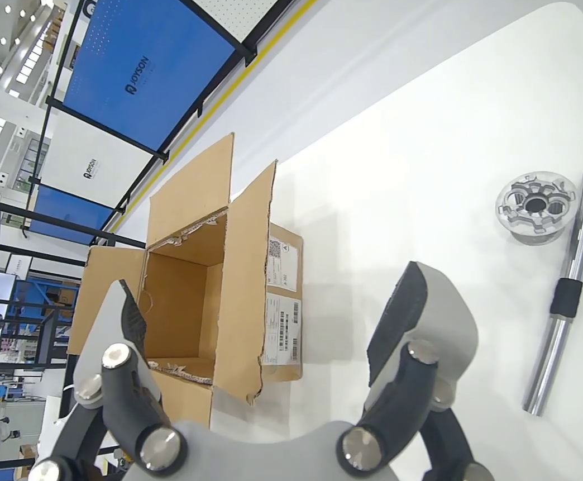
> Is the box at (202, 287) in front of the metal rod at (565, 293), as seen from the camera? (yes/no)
No
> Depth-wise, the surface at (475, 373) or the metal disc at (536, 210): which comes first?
The metal disc at (536, 210)
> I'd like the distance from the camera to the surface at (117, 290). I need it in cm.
10.1 centimetres
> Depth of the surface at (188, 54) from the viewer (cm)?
205.2 centimetres
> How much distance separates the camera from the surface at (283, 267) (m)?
0.444 metres
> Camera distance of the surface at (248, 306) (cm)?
25.7 centimetres
